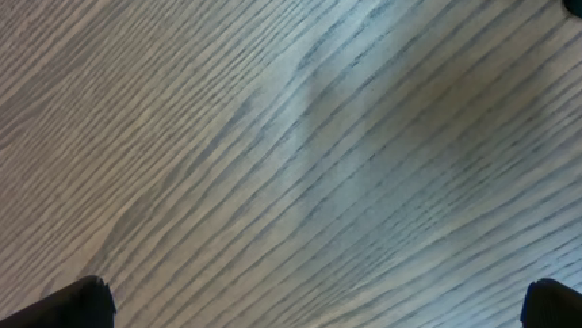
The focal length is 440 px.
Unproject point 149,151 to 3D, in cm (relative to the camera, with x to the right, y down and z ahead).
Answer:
(-8.2, -0.8, 26.2)

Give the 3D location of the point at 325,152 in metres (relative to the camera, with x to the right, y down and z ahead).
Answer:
(0.019, -0.006, 0.236)

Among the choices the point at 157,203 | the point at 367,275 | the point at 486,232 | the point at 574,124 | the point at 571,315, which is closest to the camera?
the point at 571,315

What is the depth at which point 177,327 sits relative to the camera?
293 millimetres

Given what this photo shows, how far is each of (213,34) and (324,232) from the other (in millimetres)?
124

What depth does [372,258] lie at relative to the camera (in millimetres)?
246

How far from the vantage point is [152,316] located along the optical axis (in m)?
0.30

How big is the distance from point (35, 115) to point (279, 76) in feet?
0.52

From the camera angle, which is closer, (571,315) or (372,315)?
(571,315)

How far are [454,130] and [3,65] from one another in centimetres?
26.5

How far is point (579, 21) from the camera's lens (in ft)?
0.62

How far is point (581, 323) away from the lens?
7.4 cm

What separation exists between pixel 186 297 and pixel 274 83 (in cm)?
14.9

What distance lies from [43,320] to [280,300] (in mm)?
203

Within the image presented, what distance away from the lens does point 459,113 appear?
21.3cm

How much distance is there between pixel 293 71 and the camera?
0.748ft

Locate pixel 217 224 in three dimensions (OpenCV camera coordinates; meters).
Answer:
(-0.043, 0.035, 0.265)

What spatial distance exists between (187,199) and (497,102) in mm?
179

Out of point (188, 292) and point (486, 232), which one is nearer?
point (486, 232)

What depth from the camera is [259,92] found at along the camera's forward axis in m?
0.24

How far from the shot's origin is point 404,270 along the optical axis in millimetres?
243

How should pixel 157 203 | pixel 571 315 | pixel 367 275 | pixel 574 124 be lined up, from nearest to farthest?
pixel 571 315 < pixel 574 124 < pixel 367 275 < pixel 157 203

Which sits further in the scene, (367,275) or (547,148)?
(367,275)
